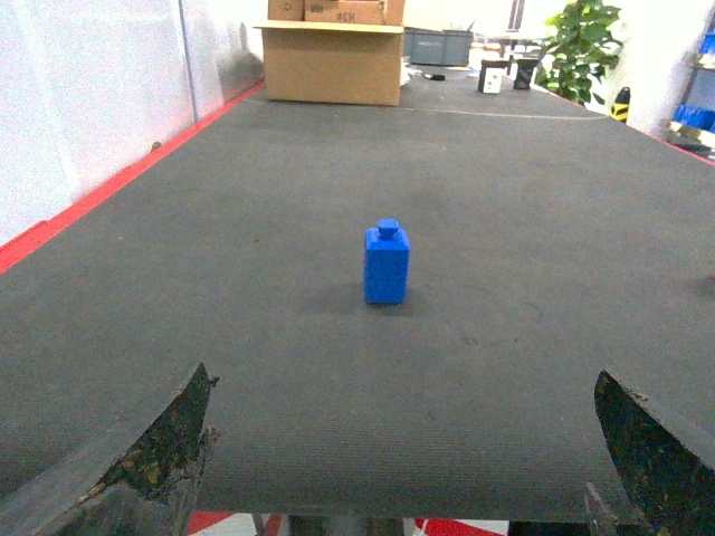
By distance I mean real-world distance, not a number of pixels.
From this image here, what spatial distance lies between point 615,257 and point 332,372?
0.46 m

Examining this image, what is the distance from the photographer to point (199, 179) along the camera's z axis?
0.84 meters

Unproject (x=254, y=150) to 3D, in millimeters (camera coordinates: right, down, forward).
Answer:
(-262, -302, 1028)

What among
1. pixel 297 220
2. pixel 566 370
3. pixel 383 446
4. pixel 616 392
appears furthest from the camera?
pixel 297 220

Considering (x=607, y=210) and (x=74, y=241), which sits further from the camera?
(x=607, y=210)

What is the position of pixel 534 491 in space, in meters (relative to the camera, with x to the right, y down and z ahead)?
(0.129, 0.163, 0.345)

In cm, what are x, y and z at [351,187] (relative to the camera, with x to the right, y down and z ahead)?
(-3.1, -17.7, 83.9)

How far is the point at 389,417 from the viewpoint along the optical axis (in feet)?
1.22

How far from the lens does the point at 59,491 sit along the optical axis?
0.197ft

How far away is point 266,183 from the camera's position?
0.83 m

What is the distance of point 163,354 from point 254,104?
1.31 m

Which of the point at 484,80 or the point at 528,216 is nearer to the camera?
the point at 528,216

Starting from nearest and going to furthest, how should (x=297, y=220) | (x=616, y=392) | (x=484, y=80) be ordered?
(x=616, y=392), (x=297, y=220), (x=484, y=80)

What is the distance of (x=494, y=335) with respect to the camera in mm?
464

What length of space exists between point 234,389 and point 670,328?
0.46m

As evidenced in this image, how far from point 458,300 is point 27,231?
2.024 ft

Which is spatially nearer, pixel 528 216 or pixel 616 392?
pixel 616 392

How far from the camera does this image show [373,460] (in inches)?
13.61

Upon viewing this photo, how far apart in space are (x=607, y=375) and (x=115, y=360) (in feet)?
1.42

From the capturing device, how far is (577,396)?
393 mm

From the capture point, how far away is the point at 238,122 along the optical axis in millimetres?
1280

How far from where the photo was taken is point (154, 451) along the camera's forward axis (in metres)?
0.07

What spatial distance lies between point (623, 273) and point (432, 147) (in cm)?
63.7
